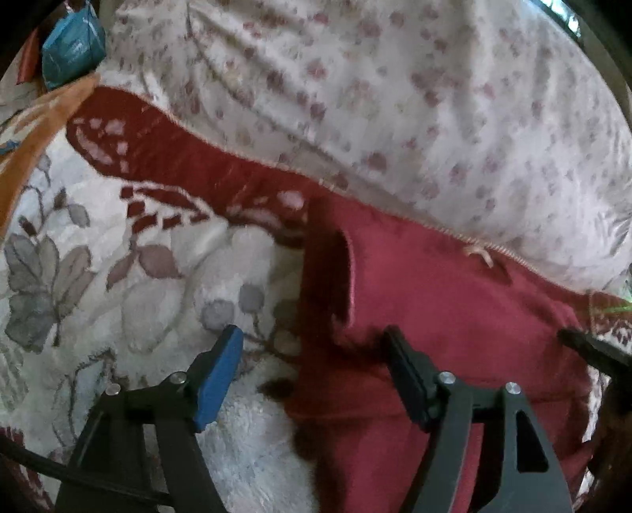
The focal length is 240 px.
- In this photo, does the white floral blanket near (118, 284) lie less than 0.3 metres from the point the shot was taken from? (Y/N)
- Y
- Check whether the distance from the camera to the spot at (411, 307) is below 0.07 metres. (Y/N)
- N
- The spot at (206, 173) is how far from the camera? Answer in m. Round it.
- 0.25 metres
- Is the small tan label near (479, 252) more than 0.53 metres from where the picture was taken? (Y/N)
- N
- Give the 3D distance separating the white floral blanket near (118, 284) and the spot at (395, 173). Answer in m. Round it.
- 0.32 metres
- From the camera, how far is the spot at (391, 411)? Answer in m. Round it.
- 0.10 metres
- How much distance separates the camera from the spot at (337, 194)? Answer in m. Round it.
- 0.30 metres
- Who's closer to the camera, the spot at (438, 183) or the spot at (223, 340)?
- The spot at (223, 340)
